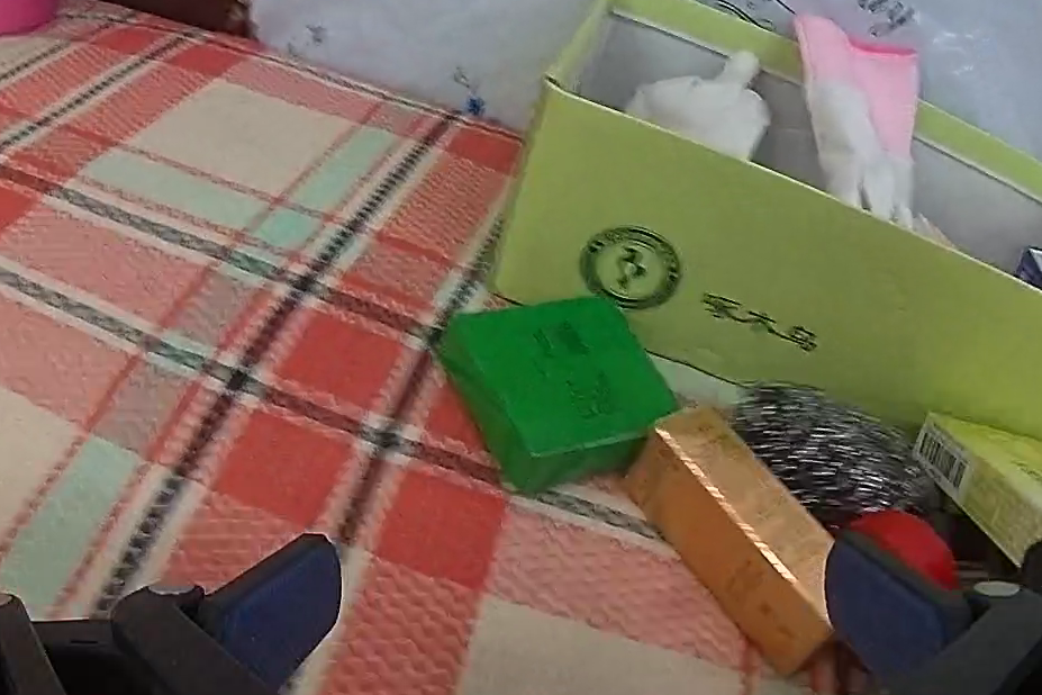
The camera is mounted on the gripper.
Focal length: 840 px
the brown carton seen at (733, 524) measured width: 3.7 cm.
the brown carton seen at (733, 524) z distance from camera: 23.0 cm.
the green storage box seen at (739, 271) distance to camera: 28.5 cm.
